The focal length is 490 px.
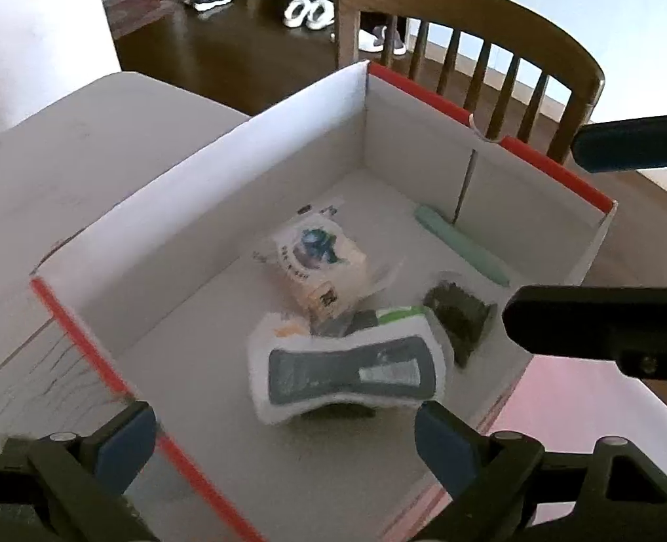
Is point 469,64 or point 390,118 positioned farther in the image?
point 469,64

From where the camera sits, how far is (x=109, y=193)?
408 millimetres

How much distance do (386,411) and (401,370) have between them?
0.055 m

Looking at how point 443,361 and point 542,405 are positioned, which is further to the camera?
point 542,405

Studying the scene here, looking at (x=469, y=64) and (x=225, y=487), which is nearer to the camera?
(x=225, y=487)

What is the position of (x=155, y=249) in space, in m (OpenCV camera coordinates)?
(-0.109, -0.014, 0.289)

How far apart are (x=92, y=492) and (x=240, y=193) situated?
0.271 meters

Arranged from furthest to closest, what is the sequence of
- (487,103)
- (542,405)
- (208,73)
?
(208,73)
(487,103)
(542,405)

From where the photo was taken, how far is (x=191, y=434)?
281 millimetres

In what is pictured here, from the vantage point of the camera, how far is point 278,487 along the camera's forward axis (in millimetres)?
267

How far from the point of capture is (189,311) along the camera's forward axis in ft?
1.099

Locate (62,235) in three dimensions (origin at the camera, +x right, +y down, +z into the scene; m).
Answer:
(-0.234, -0.033, 0.379)

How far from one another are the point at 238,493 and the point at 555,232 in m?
0.267

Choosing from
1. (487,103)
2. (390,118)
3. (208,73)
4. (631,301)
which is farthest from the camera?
(208,73)

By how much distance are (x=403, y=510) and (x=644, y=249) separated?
154.5 centimetres

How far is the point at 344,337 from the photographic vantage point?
0.304 m

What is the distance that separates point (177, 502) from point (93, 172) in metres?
0.319

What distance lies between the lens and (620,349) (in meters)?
0.095

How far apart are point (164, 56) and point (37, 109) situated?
108.3 centimetres

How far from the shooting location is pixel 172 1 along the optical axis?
2346 mm

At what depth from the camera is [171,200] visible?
27.9 cm

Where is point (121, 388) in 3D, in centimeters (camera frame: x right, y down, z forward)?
(-9.3, 5.2, 19.7)

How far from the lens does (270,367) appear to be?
0.265 meters
